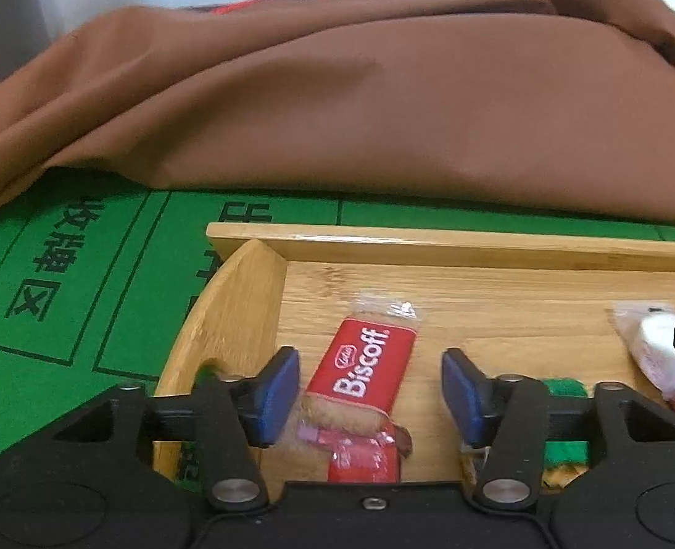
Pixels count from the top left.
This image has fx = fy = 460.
What distance is there between the Biscoff packet at [368, 369] and the point at [358, 337]? Round it.
~2 cm
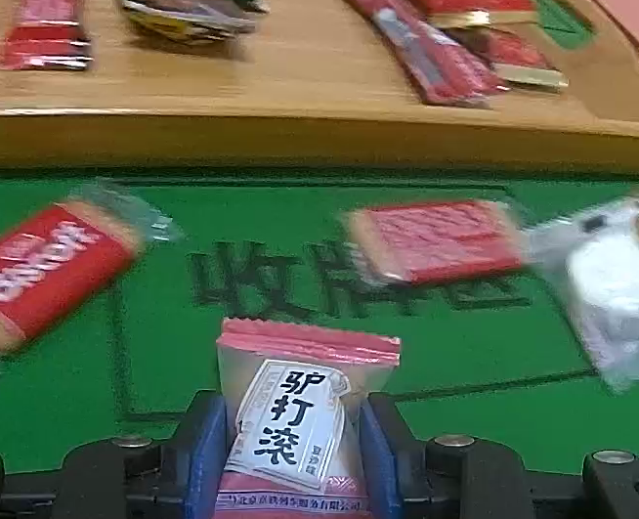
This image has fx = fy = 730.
What distance is there between the wooden tray at [244, 125] and the point at [464, 171]? Round it.
~10 cm
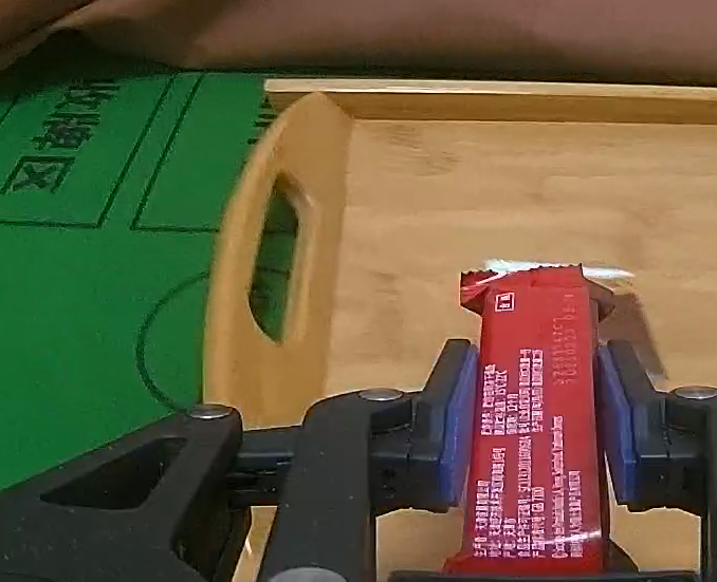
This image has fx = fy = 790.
What distance is there between the point at [97, 2] and the point at [73, 43]? Round it.
~9 cm
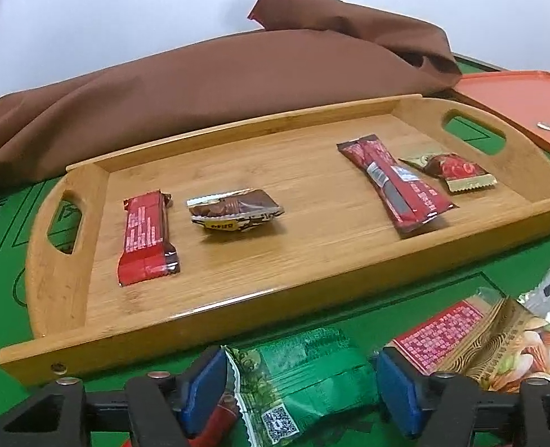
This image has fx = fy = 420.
What distance is there between the wooden tray at [326, 265] and the small red candy at [456, 170]? Round it.
~15 cm
